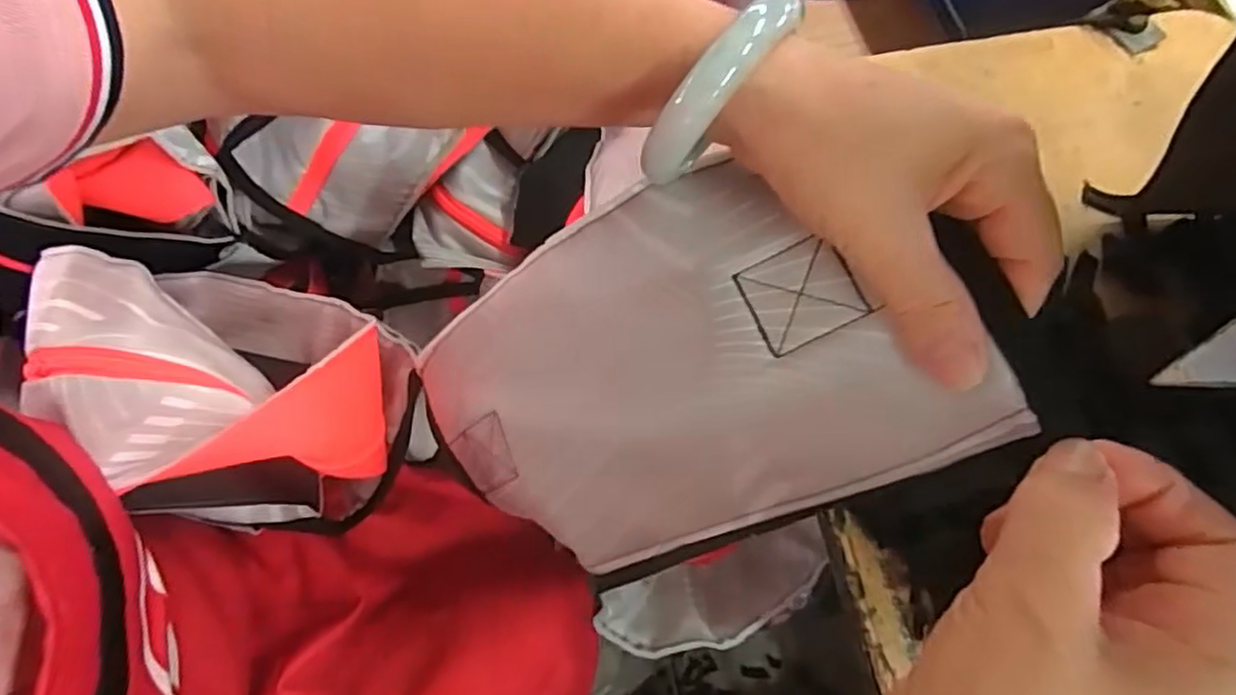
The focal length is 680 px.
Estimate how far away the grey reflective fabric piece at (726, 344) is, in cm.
28.3
